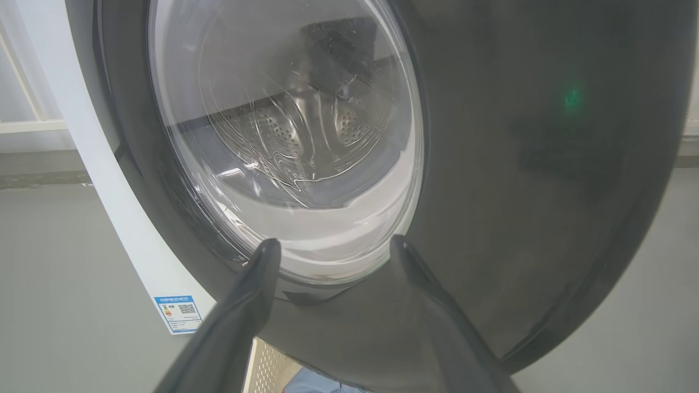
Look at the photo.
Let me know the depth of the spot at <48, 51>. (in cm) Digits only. 28
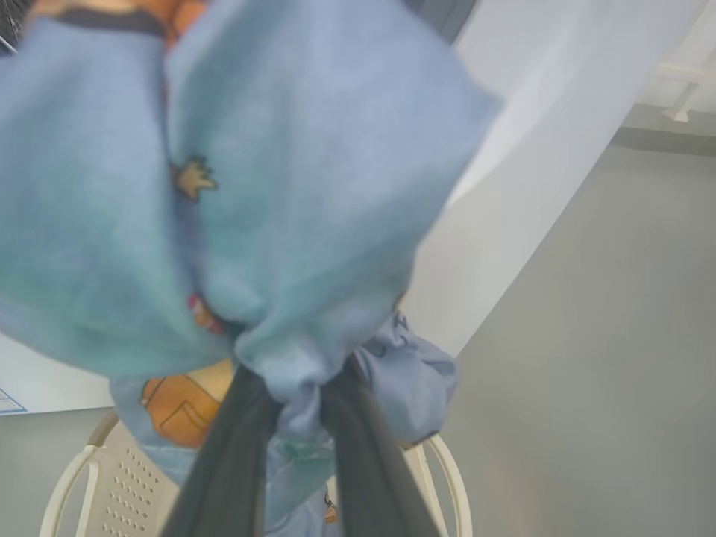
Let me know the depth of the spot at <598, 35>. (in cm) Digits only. 20
